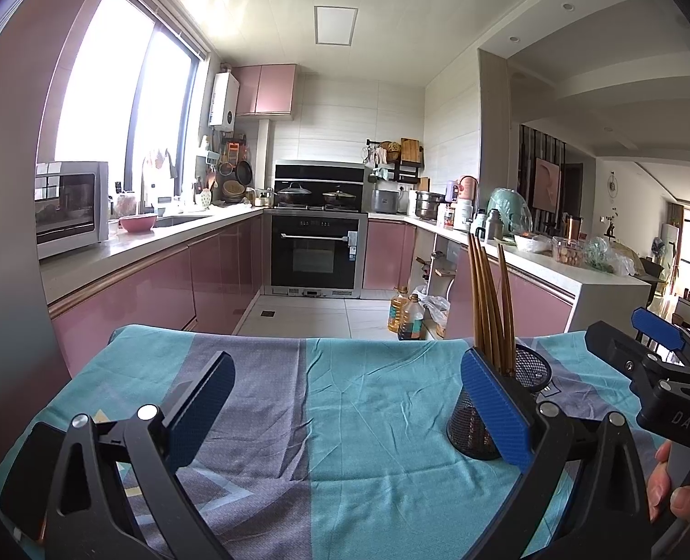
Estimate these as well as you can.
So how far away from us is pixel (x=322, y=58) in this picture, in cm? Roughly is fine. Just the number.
201
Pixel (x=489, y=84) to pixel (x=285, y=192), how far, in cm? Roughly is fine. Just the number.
196
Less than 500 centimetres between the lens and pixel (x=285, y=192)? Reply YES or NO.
YES.
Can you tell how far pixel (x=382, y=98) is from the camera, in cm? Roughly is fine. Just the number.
254
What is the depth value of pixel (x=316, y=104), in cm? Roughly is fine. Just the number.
252
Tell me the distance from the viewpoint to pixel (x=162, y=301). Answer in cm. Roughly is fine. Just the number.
79
